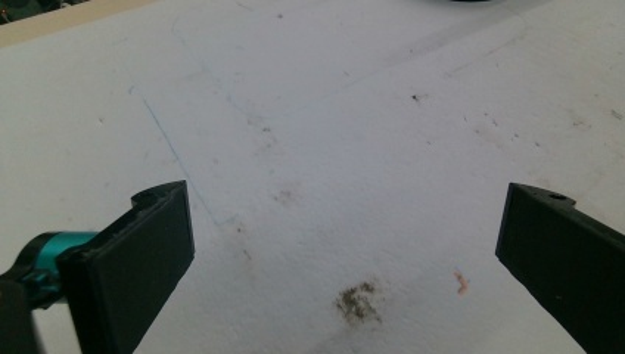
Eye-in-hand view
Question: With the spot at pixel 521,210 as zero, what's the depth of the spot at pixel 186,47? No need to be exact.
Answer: 0.19 m

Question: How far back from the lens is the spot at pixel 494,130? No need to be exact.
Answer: 0.22 m

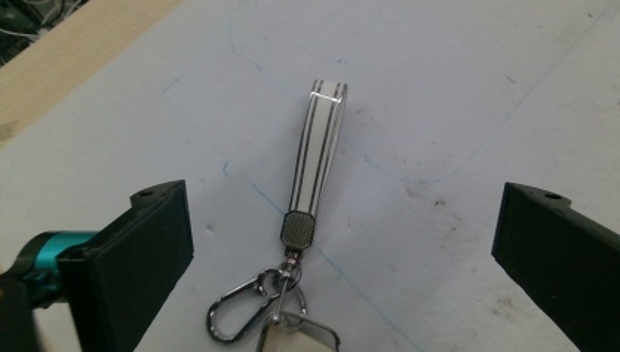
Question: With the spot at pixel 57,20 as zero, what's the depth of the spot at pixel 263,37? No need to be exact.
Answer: -0.83 m

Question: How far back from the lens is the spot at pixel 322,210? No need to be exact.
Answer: 0.17 m

